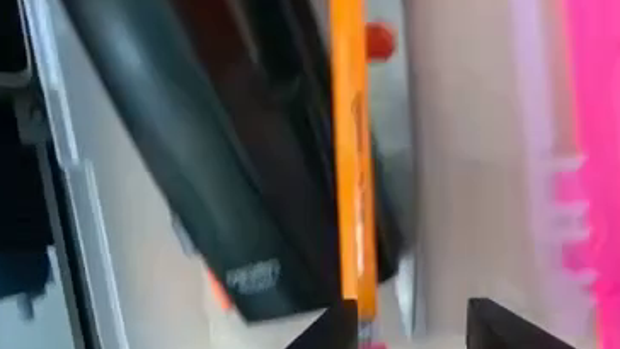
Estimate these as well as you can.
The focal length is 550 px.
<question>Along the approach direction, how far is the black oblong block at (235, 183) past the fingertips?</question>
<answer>2.6 centimeters</answer>
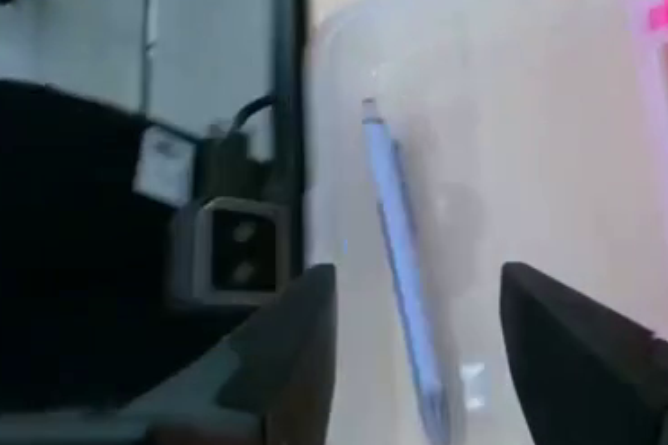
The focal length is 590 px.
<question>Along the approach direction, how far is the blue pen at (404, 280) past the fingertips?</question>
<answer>11.1 centimeters</answer>
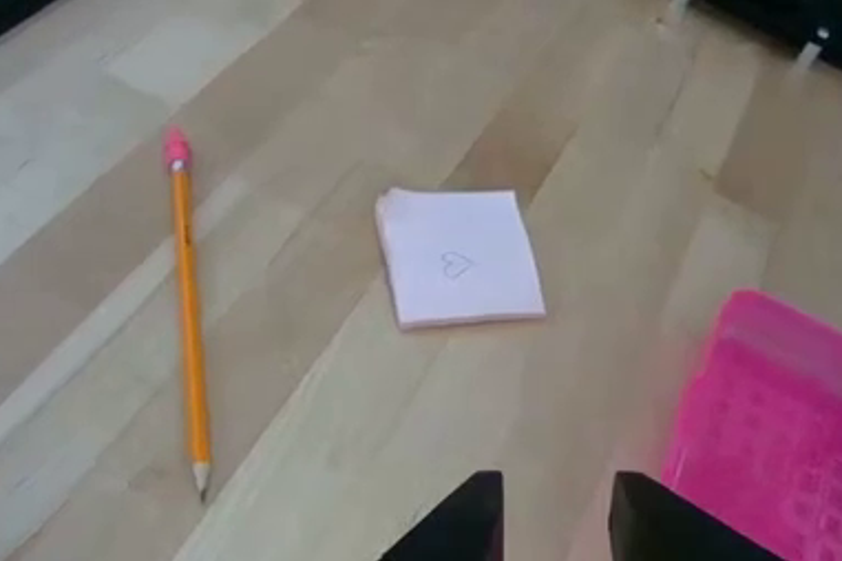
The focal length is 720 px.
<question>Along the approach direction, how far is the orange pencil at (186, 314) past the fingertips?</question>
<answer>21.4 centimeters</answer>
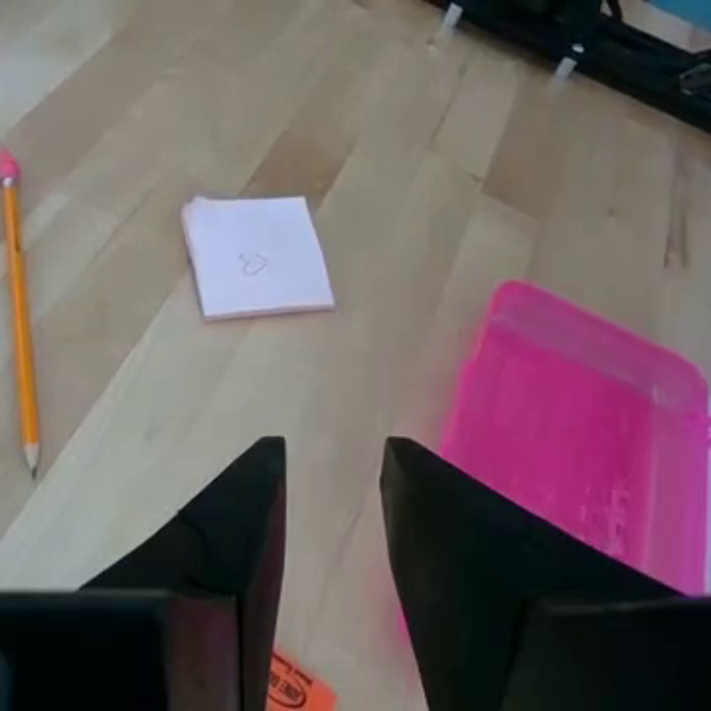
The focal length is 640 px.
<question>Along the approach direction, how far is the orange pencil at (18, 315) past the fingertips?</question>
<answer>21.5 centimeters</answer>
